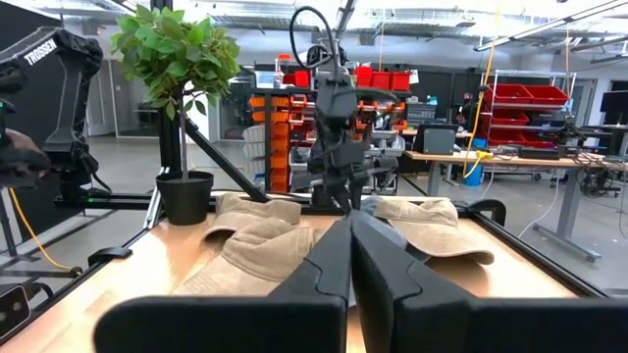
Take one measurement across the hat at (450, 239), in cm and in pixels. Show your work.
True size ≈ 16.9 cm
Edges: (403, 201), (480, 263)
Apparent size = √((480 - 403)² + (263 - 201)²) = 99 px
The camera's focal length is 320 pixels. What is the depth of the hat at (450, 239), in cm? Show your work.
Distance = focal length × true size / apparent size = 320 × 16.9 / 99 = 54.6 cm
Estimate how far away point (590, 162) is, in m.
2.282
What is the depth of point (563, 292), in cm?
45.9
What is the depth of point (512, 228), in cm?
275.2
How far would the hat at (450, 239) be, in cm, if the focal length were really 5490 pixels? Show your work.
Distance = focal length × true size / apparent size = 5490 × 16.9 / 99 = 937.2 cm
